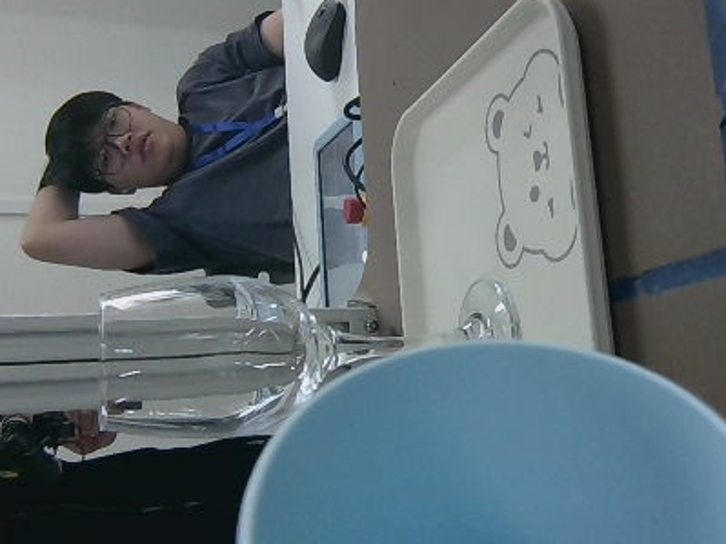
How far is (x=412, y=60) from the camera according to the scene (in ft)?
1.874

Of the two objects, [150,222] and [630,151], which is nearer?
[630,151]

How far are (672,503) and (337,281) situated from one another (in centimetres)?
85.6

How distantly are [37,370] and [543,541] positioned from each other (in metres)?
0.443

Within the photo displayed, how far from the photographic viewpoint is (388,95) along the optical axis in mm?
616

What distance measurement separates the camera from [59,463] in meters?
1.226

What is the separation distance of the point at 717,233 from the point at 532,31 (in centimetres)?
16.2

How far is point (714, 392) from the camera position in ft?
0.952

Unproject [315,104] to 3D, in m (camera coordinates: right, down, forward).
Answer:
(-0.067, -0.241, 1.225)

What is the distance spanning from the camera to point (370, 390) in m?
0.182

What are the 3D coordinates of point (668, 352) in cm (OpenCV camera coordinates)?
(11.6, 3.1, 31.4)

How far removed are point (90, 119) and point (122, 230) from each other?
20.8cm

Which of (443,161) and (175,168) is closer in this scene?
(443,161)

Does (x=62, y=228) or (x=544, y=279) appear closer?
(x=544, y=279)

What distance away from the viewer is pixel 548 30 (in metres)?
0.388

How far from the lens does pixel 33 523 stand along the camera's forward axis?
1.187 m

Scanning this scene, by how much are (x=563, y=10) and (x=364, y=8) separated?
0.327 metres

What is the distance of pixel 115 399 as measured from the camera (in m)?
0.383

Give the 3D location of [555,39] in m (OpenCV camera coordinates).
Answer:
(0.089, -0.108, 0.384)

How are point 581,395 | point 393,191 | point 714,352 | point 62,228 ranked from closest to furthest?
point 581,395 < point 714,352 < point 393,191 < point 62,228

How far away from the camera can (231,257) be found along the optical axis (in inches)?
62.84

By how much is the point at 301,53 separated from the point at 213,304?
3.251 feet

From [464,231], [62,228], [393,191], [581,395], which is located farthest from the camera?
[62,228]
